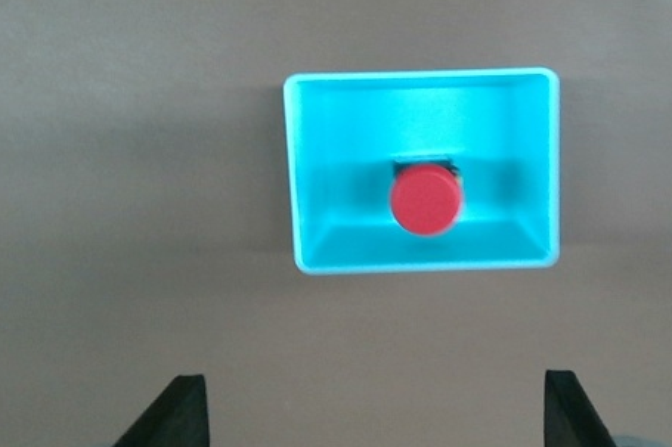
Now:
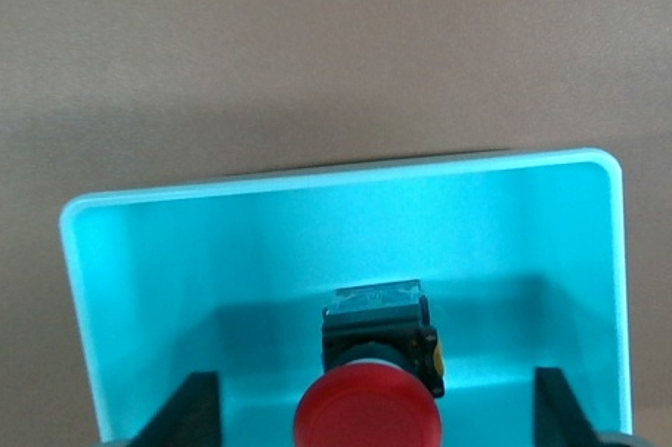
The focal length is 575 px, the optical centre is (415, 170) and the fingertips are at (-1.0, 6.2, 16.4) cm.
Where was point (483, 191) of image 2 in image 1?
[486, 104]
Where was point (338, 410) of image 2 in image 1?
[411, 184]
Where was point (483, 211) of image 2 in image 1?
[485, 117]
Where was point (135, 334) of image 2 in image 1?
[305, 158]
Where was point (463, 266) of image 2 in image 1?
[472, 149]
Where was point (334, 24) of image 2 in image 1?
[409, 1]
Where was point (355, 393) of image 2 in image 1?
[420, 175]
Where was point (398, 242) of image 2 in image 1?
[437, 131]
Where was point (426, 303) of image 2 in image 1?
[451, 160]
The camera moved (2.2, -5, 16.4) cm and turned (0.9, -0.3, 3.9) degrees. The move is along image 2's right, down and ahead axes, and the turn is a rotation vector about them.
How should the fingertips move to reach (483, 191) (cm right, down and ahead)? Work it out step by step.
Same point in image 1: (486, 104)
Lens distortion: small
Corrected for the turn = (486, 104) rotated by (-0.9, 0.3, -3.9) degrees = (485, 108)
Parallax in y = 108 - 191 = -83 px
Pixels from centre = 108 - 170 = -62 px
Depth = (focal length × move down - pixels from centre × move ahead) / parallax = (575 × (-5) - (-62) × 16.4) / (-83) = (-2875 - (-1016.8)) / (-83) = -1858.2 / (-83) = 22.4 cm
Right of the camera = (x - centre x) × depth / focal length = (483 - 415) × 22.4 / 575 = 2.6 cm
Down from the camera = (y - centre y) × depth / focal length = (191 - 170) × 22.4 / 575 = 0.8 cm
Offset = (right, down, depth) - fingertips = (2.6, 0.8, 22.4) - (-1.0, 6.2, 16.4) = (3.6, -5.4, 6.0) cm
Is that point where the fingertips would close? no
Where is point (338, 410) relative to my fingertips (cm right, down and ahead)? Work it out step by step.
Same point in image 1: (411, 184)
Lens distortion: small
Corrected for the turn = (411, 184) rotated by (-0.9, 0.3, -3.9) degrees = (415, 193)
Parallax in y = 193 - 410 = -217 px
Pixels from centre = 193 - 170 = 23 px
Depth = (focal length × move down - pixels from centre × move ahead) / parallax = (575 × (-5) - 23 × 16.4) / (-217) = (-2875 - 377.2) / (-217) = -3252.2 / (-217) = 15.0 cm
Right of the camera = (x - centre x) × depth / focal length = (338 - 415) × 15.0 / 575 = -2.0 cm
Down from the camera = (y - centre y) × depth / focal length = (410 - 170) × 15.0 / 575 = 6.3 cm
Offset = (right, down, depth) - fingertips = (-2.0, 6.3, 15.0) - (-1.0, 6.2, 16.4) = (-1.0, 0.1, -1.4) cm
Is that point where the fingertips would close? yes
